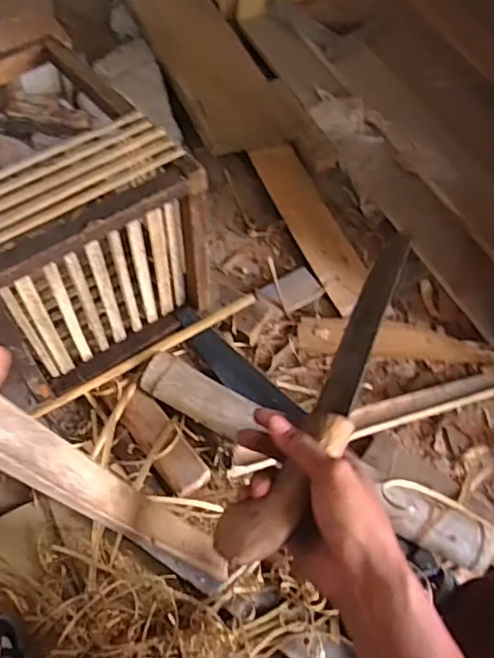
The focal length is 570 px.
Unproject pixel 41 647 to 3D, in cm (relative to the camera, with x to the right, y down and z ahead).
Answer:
(-25.4, 39.4, 68.1)

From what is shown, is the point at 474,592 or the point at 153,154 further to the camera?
the point at 153,154

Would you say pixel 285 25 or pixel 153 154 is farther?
pixel 285 25

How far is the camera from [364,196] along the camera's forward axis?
1.084m

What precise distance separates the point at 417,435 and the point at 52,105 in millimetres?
890

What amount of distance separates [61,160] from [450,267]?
0.672 meters

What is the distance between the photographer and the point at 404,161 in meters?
1.147

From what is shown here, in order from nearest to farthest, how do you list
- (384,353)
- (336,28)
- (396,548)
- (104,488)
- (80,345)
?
(396,548)
(104,488)
(80,345)
(384,353)
(336,28)

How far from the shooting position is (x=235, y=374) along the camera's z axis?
0.869 m

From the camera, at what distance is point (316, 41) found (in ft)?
4.002

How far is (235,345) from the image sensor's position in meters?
0.920

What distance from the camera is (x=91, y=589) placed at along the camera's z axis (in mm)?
713

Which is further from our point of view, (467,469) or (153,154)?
(467,469)

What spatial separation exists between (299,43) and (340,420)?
3.420ft

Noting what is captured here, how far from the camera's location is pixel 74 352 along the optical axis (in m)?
0.821

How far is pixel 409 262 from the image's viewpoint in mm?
1044

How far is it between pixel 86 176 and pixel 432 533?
2.062 feet

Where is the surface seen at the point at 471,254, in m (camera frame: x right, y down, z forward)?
(0.382, -0.128, 1.004)

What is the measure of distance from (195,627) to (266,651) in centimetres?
8.9

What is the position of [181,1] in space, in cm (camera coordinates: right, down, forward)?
(-14.6, -72.5, 125.5)

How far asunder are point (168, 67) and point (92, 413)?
0.736 m

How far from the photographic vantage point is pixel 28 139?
1097 mm

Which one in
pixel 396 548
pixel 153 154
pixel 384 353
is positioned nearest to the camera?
pixel 396 548
